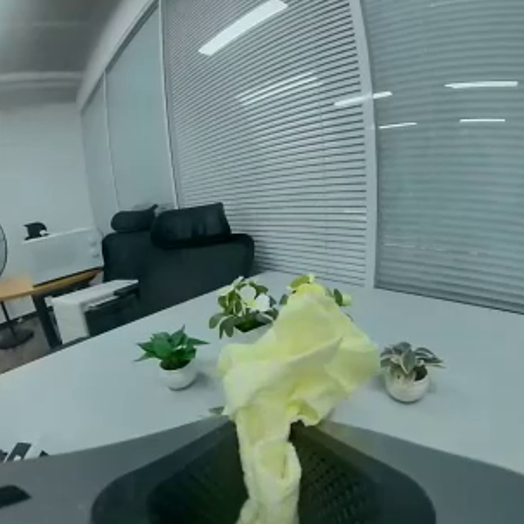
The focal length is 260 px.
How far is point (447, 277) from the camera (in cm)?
64.1
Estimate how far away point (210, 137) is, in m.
1.113
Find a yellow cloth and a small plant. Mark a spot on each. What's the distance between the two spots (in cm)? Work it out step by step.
Yellow cloth: pixel (313, 358), depth: about 9.9 cm
Small plant: pixel (172, 348), depth: about 39.7 cm
Difference across the image: about 18.1 cm
Depth difference = 39.7 - 9.9 = 29.8 cm
Distance = sqrt(difference across the image^2 + depth difference^2) = sqrt(18.1^2 + 29.8^2) = 34.9 cm
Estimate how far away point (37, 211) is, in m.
2.432
